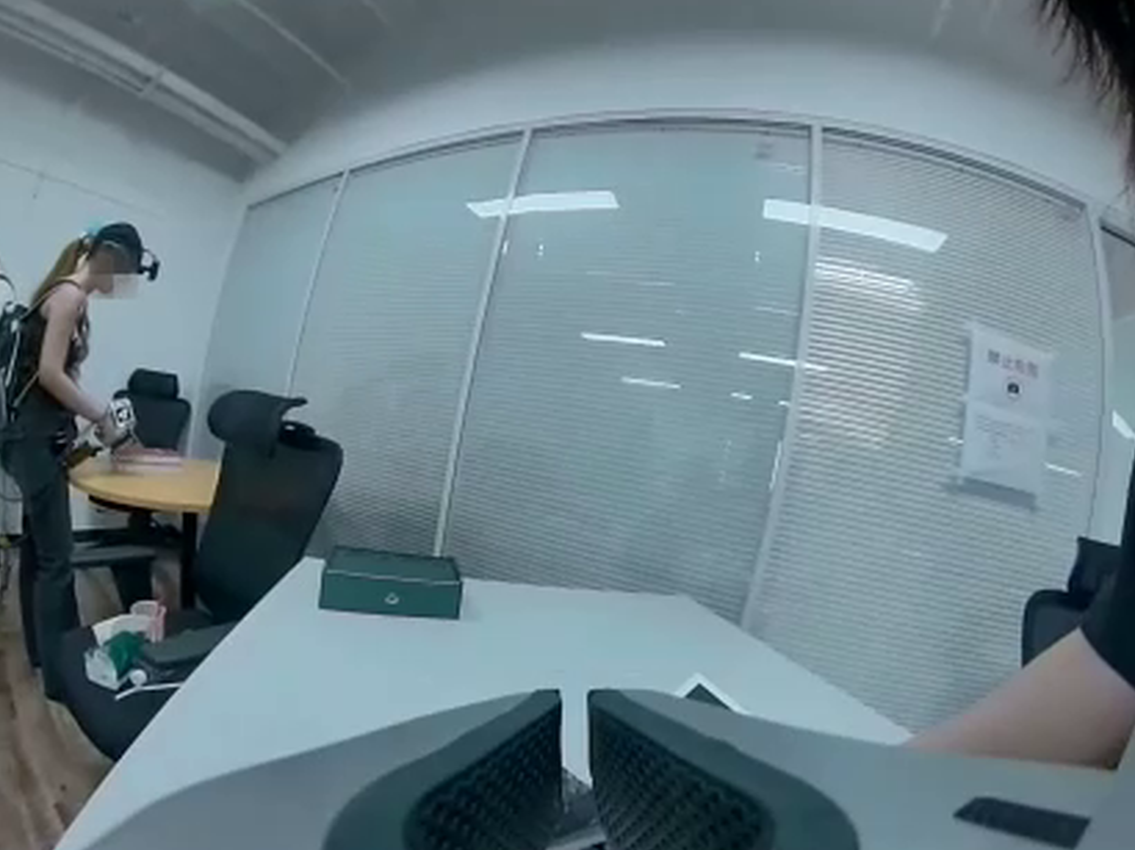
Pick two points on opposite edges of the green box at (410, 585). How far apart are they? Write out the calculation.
Actual size ≈ 23.6 cm
Endpoints: (321, 577), (461, 591)
Size in the image = √((461 − 321)² + (591 − 577)²) = 141 px
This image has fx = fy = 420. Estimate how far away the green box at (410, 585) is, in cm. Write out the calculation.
Depth = focal length × actual size / size in the image = 420 × 23.6 / 141 = 70.3 cm
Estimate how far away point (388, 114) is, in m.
1.62
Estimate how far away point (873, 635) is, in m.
1.03
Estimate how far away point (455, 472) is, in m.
1.47
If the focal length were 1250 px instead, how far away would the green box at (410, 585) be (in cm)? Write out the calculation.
Depth = focal length × actual size / size in the image = 1250 × 23.6 / 141 = 209.2 cm
